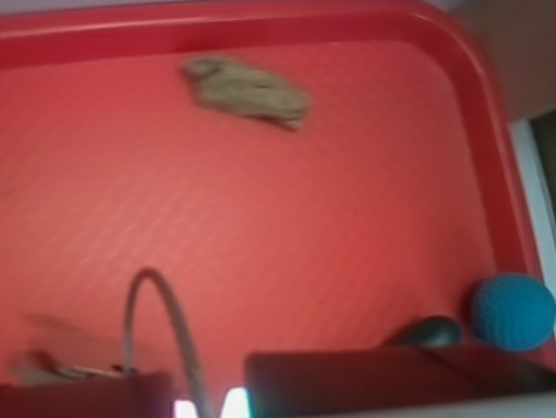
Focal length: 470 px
Camera-to-pixel (231, 195) range, in inches? -> About 9.1 in
Camera-to-pixel (105, 312) range, in inches? -> About 7.9 in
Camera-to-pixel (539, 0) range, in inches? -> About 9.7 in
